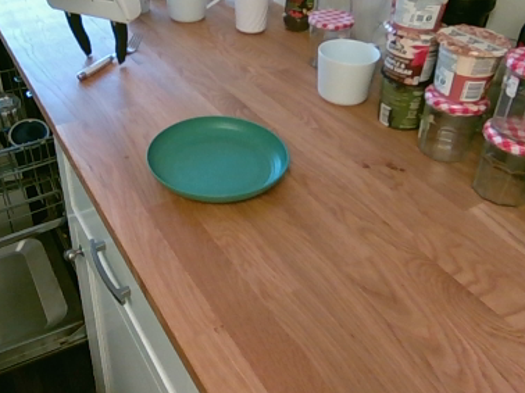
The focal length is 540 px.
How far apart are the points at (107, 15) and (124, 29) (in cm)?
4.5
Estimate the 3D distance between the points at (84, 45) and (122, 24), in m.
0.120
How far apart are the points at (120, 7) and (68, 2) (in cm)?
12.8
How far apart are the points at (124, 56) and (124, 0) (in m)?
0.137
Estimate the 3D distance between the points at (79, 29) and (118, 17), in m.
0.129
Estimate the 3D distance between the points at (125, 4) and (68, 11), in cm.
16.1
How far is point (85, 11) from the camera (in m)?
0.973
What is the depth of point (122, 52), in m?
1.005
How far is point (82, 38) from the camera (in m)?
1.037
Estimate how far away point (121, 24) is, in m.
0.963
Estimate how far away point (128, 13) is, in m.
0.916
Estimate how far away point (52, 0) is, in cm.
100.7
